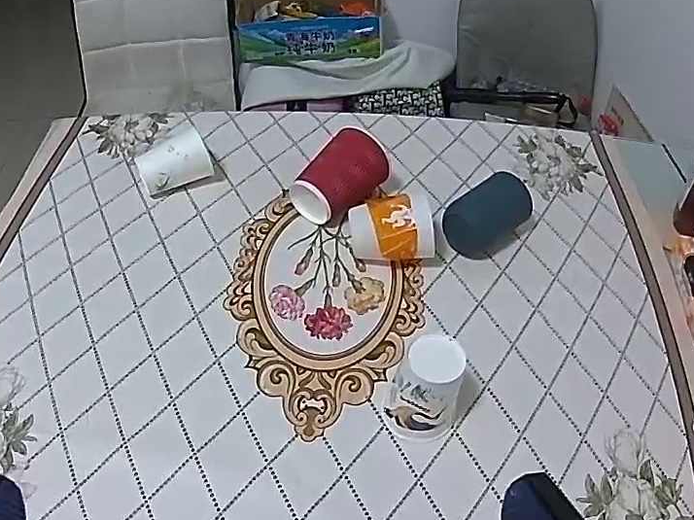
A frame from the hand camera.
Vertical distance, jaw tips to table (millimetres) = 383
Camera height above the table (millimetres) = 505
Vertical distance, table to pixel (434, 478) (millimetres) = 0
